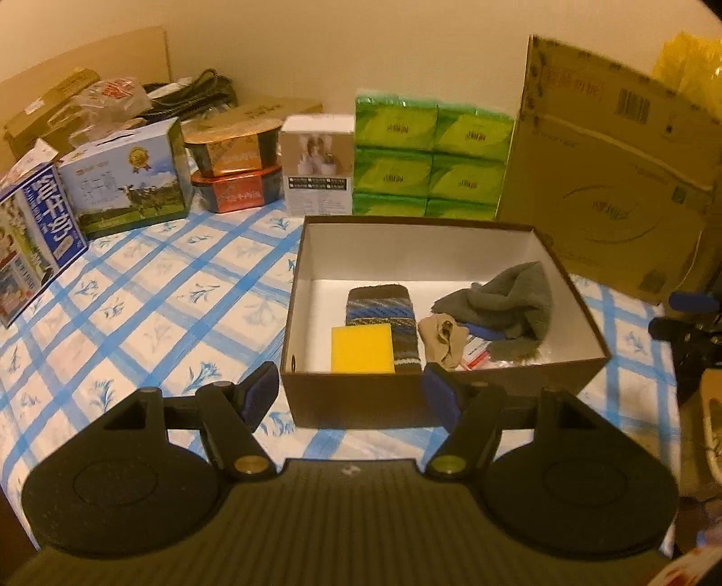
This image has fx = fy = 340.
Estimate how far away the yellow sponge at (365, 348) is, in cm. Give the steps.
Real span ≈ 6.9 cm
Edge pixels: (331, 348), (392, 348)
Span in the image = 392 - 331 = 61 px
Distance = focal length · real span / span in the image = 340 · 6.9 / 61 = 38.5 cm
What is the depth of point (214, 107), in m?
1.06
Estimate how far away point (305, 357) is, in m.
0.42
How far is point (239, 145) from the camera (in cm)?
58.1
